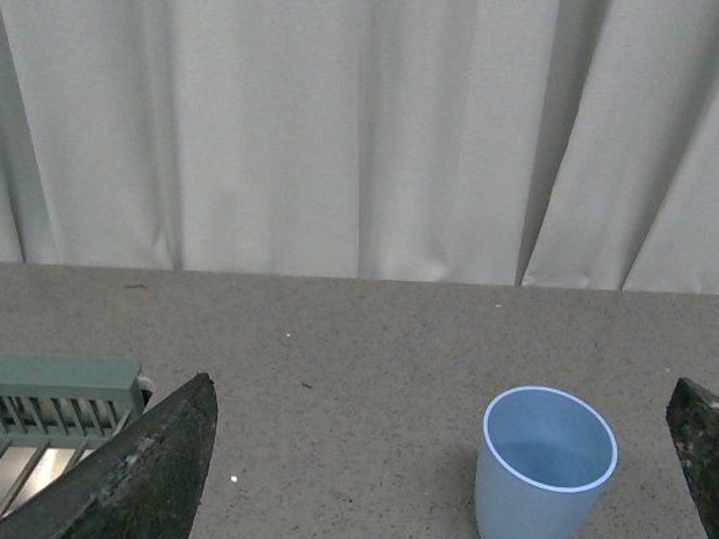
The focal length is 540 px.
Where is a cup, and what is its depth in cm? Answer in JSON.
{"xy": [547, 462], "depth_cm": 37.0}
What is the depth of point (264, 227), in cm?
61.0
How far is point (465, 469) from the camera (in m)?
0.423
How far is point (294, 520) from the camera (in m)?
0.377
